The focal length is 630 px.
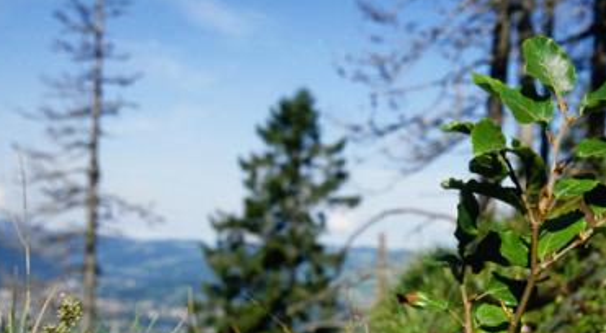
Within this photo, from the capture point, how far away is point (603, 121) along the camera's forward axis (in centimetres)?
644

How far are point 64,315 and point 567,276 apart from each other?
3142 millimetres

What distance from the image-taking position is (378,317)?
5682 mm

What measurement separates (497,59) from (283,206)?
2811cm

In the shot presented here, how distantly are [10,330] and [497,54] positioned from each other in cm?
838

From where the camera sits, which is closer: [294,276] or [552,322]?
[552,322]

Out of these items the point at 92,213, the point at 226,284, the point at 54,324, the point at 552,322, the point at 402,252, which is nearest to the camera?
the point at 54,324

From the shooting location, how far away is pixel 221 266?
34.4 meters

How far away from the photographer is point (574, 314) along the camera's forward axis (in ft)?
10.3

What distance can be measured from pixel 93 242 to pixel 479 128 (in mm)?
24469

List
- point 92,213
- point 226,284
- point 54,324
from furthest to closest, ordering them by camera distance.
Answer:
point 226,284, point 92,213, point 54,324

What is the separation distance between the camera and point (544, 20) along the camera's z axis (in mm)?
7814

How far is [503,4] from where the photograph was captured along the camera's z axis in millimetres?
7888

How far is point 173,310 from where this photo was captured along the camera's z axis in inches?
60.7

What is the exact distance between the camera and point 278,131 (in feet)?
127

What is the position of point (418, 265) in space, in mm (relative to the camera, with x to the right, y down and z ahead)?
(1142, 971, 6129)

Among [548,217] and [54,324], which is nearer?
[548,217]

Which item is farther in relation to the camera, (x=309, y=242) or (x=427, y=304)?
(x=309, y=242)

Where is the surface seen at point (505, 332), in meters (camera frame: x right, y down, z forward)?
(0.39, 0.32, 1.17)

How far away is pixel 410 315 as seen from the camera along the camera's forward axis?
478cm

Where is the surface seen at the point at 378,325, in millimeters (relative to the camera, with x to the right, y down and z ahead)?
(639, 1354, 5298)

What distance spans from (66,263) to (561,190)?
25023 mm

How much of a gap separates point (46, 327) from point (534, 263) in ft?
3.61
